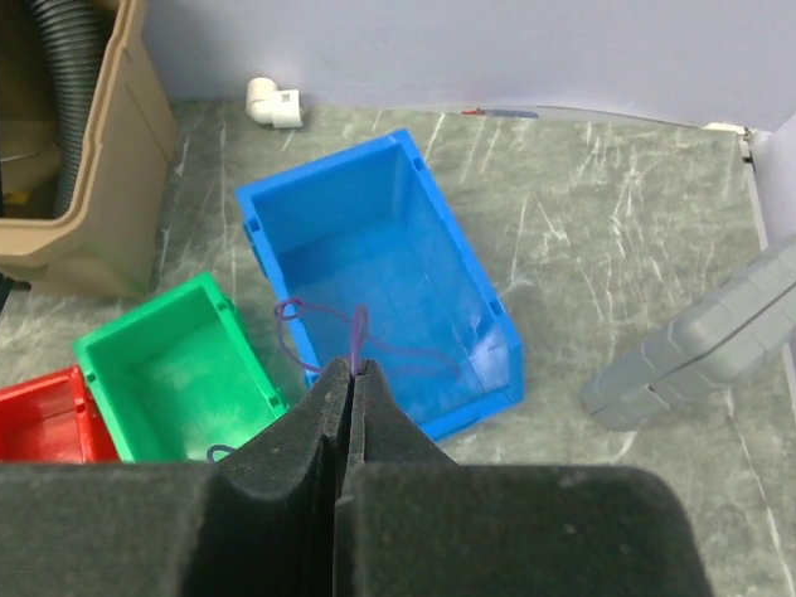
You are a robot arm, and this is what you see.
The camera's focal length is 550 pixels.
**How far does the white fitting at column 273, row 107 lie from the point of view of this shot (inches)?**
22.1 in

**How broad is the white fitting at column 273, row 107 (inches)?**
2.2 in

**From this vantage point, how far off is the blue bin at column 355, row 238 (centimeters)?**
54.2 cm

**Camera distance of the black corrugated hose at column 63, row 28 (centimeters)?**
40.4 cm

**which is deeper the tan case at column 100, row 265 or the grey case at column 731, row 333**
The tan case

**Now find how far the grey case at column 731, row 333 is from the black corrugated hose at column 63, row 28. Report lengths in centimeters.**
49.8 cm

